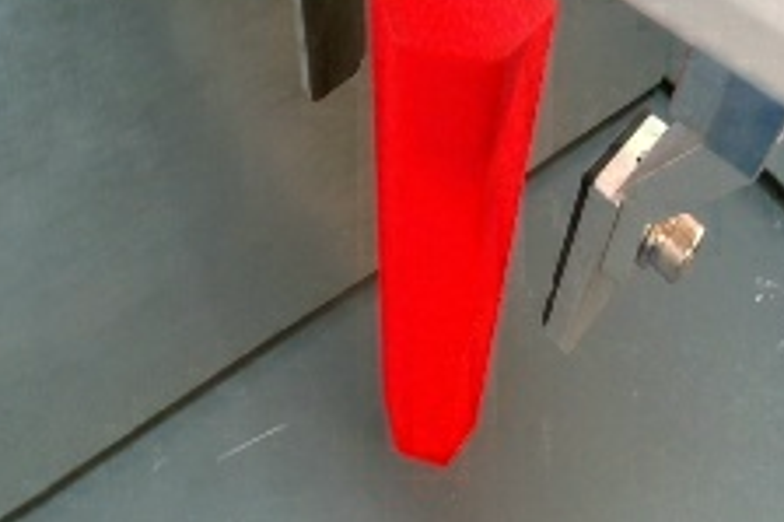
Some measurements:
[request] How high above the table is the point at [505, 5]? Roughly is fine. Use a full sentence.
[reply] The point at [505, 5] is 15cm above the table.
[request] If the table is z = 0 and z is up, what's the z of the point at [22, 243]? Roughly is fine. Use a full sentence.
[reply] Relative to the table, the height of the point at [22, 243] is 6cm.
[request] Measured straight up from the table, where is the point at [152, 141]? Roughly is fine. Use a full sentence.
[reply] Measured up from the table, the point at [152, 141] is at 6cm.
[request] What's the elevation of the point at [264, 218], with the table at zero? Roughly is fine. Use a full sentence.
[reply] Measured up from the table, the point at [264, 218] is at 4cm.
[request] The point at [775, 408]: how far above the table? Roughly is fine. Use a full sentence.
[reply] Measured up from the table, the point at [775, 408] is at 0cm.
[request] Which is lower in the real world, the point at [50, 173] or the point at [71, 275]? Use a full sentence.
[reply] Of the point at [50, 173] and the point at [71, 275], the point at [71, 275] is lower.
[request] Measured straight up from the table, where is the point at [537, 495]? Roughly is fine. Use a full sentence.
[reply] Relative to the table, the height of the point at [537, 495] is 0cm.
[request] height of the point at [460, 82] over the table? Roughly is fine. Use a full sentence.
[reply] Measured up from the table, the point at [460, 82] is at 14cm.
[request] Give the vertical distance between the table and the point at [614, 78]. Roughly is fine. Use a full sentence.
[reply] Relative to the table, the height of the point at [614, 78] is 2cm.
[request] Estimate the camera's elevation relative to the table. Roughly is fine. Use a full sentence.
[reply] The camera is 22cm above the table.
